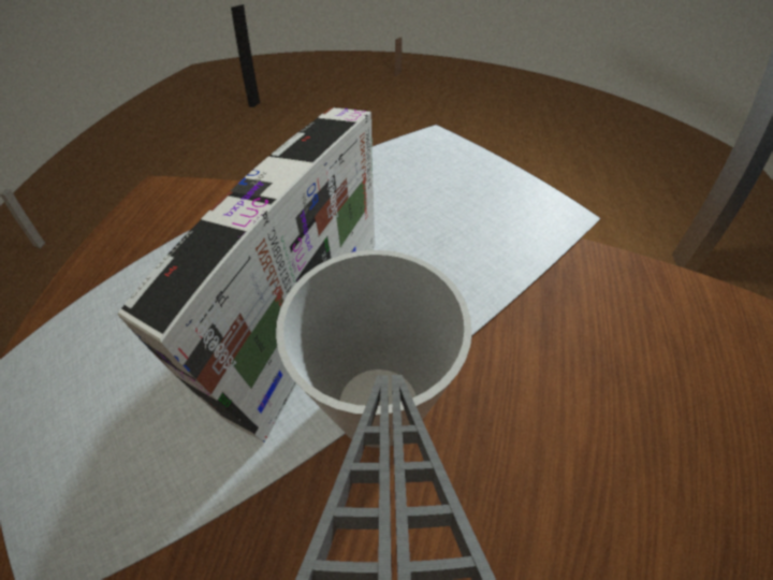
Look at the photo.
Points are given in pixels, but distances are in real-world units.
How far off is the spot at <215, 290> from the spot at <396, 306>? 9 centimetres
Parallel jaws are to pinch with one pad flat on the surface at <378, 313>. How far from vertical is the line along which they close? 83°
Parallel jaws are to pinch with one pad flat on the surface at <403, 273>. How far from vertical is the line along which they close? 83°
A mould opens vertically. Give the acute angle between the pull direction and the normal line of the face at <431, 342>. 83°
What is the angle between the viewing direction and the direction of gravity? 39°
